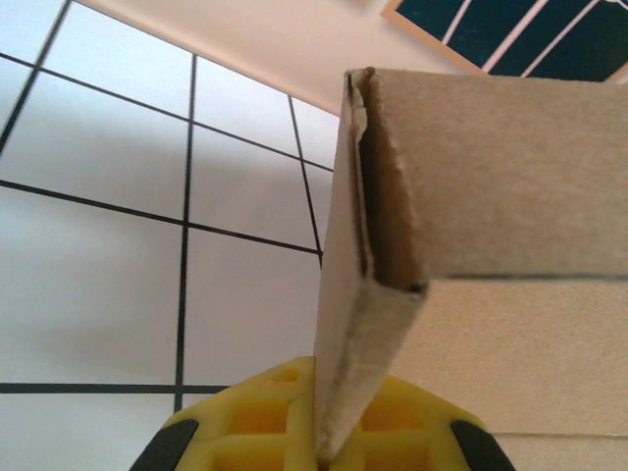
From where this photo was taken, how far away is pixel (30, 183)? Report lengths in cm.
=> ~20.2cm
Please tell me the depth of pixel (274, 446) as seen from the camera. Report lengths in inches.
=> ~2.3in
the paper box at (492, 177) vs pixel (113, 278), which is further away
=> pixel (113, 278)
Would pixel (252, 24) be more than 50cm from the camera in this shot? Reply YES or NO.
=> NO
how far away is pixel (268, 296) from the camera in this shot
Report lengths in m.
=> ~0.242m
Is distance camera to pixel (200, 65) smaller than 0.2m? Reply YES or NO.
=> NO
